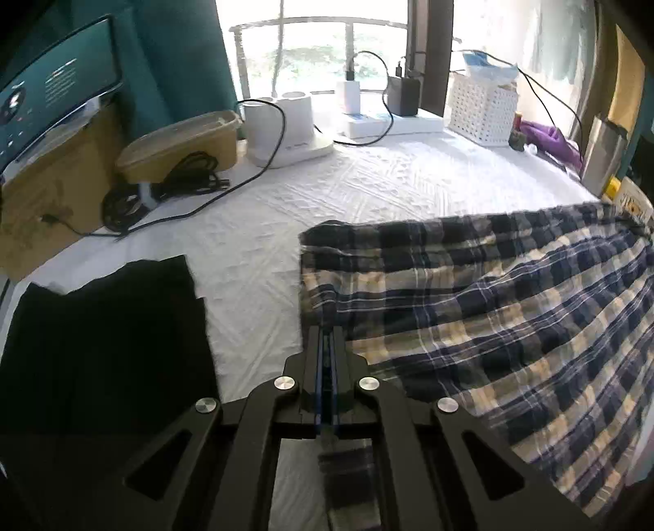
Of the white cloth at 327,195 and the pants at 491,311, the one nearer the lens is the pants.
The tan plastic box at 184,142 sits 218 mm from the camera.
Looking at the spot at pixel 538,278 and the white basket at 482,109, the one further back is the white basket at 482,109.
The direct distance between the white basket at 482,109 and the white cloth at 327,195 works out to 322 mm.
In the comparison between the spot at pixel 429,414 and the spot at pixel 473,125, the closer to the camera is the spot at pixel 429,414.
